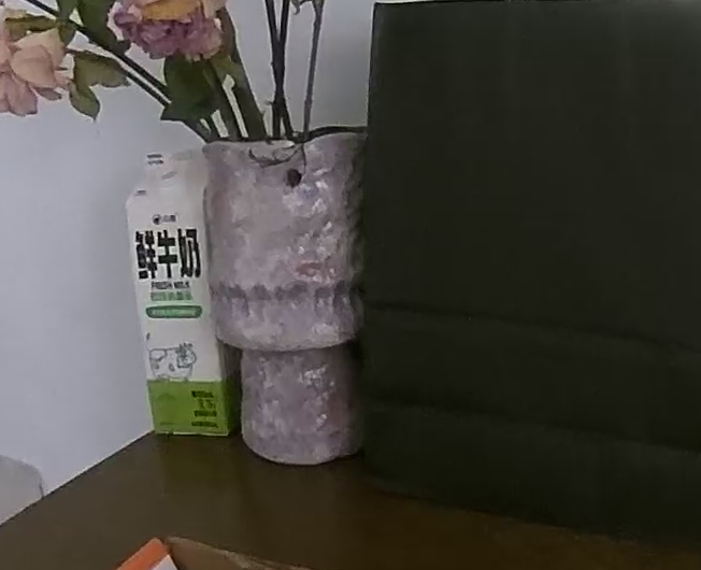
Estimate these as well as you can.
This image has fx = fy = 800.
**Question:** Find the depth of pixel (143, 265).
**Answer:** 0.641 m

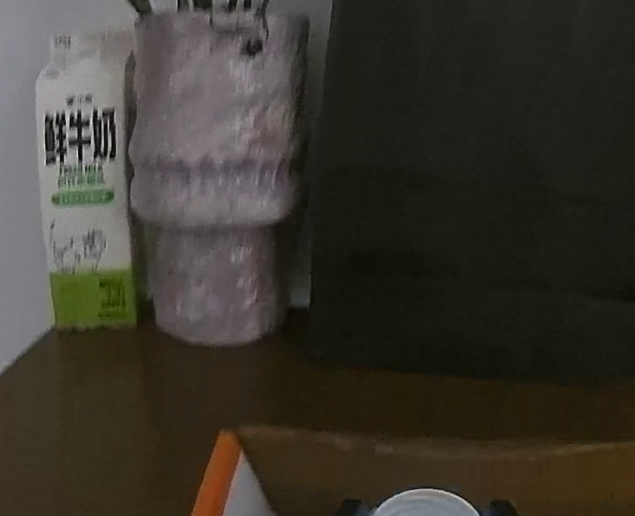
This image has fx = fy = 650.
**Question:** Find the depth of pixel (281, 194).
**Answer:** 0.452 m

